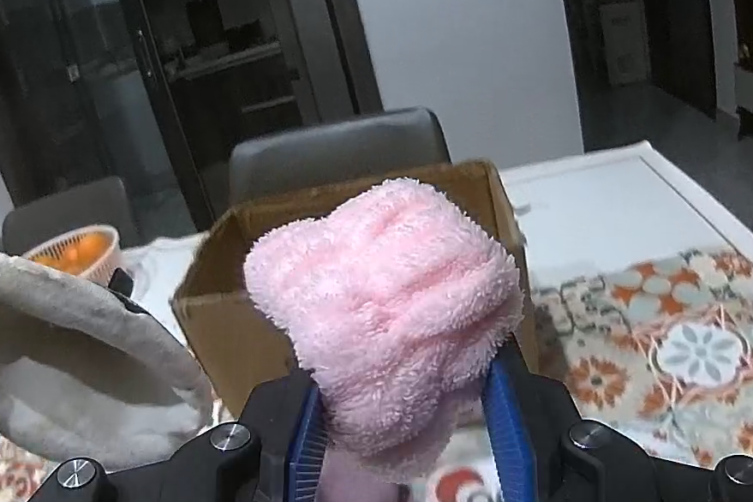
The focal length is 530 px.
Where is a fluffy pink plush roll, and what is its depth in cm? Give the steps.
Location: (391, 296)
Opposite edges: (313, 370), (514, 260)
Span in the image = sqrt((514 - 313)**2 + (370 - 260)**2) = 229 px
True span ~ 4.7 cm
Distance from the camera = focal length * true span / span in the image = 530 * 4.7 / 229 = 10.9 cm
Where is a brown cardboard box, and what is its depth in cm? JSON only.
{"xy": [238, 347], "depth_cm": 32.8}
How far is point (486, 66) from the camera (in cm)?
150.3
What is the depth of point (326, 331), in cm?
10.3
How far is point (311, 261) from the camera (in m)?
0.115
